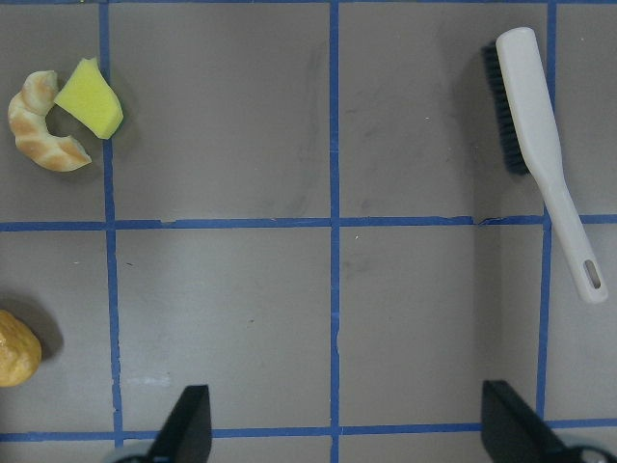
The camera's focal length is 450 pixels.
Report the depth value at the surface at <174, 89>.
approximately 19 in

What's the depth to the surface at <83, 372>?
approximately 20 in

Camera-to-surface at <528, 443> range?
approximately 4 in

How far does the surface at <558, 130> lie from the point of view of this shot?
approximately 19 in

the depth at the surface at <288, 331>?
approximately 20 in

